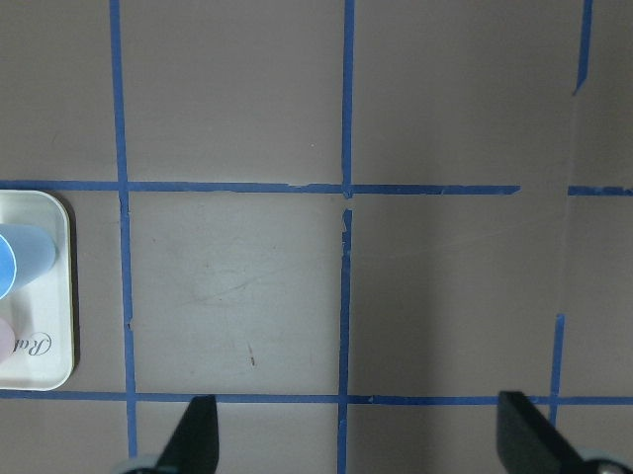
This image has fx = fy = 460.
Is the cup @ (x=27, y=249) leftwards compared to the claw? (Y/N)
Y
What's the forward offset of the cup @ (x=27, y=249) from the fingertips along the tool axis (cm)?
~28.0 cm
